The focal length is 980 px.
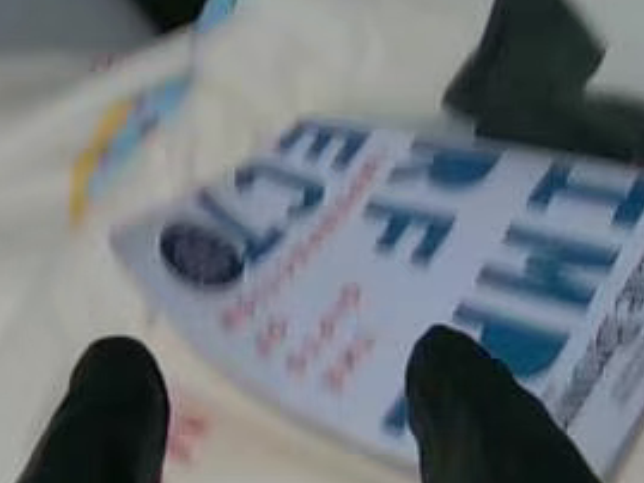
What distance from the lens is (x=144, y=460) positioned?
81 mm

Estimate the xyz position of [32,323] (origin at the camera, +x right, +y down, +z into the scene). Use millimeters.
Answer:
(-119, 34, 386)

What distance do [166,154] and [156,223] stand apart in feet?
0.259

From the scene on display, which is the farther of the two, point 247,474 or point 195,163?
point 195,163

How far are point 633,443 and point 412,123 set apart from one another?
0.519ft

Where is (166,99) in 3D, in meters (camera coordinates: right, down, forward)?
(-0.082, -0.075, 0.504)

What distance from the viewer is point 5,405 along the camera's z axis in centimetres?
36.2

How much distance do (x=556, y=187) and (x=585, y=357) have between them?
2.95 inches

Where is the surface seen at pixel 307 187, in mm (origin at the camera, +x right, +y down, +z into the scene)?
(-7, -21, 389)

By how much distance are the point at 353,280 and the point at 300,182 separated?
0.202ft

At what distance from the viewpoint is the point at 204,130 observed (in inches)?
16.88

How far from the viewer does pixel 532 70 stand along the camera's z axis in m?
0.361

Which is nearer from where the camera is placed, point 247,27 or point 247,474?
point 247,474

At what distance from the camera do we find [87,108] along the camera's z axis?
574 millimetres

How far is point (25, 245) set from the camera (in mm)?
513

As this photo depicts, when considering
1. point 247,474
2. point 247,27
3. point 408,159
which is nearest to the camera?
point 247,474

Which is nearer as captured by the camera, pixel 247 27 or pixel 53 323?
pixel 53 323

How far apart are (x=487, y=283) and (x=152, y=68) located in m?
0.315

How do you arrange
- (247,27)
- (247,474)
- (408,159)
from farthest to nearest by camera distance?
(247,27), (408,159), (247,474)

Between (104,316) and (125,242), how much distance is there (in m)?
0.039

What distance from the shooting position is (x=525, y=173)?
0.360m

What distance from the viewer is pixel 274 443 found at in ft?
1.093

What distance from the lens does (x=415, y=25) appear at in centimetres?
40.4
